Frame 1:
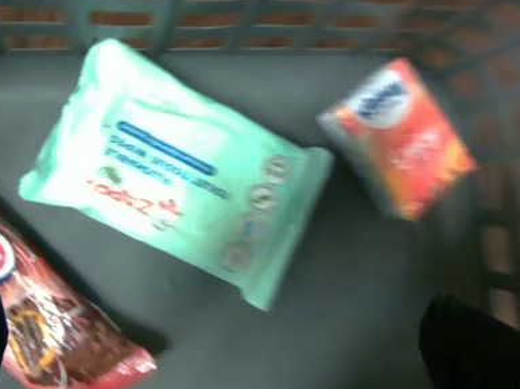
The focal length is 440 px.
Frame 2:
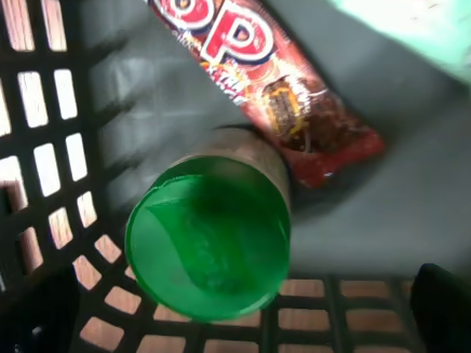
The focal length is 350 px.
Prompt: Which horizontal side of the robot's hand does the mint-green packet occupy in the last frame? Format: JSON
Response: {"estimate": "right"}

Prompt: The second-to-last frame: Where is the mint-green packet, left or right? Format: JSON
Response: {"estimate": "left"}

